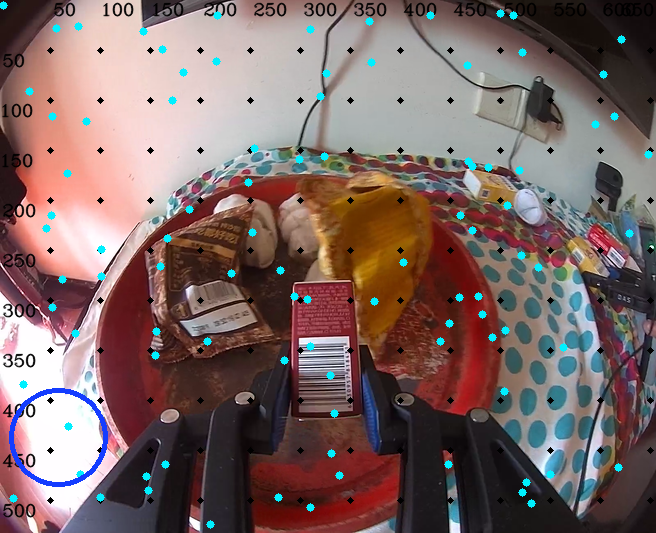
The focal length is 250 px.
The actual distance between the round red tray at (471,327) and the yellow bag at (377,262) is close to 10 cm.
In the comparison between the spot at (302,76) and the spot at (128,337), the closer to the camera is the spot at (128,337).
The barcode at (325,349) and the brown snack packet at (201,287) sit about 9 cm from each other.
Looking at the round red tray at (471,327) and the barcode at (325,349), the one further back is the round red tray.
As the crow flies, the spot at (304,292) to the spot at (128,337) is 18 cm.
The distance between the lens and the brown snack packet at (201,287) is 14 cm.
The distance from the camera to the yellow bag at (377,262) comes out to 14 cm.
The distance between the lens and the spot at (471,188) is 33 cm.
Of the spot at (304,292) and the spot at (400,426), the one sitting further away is the spot at (304,292).
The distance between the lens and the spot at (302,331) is 10 cm.
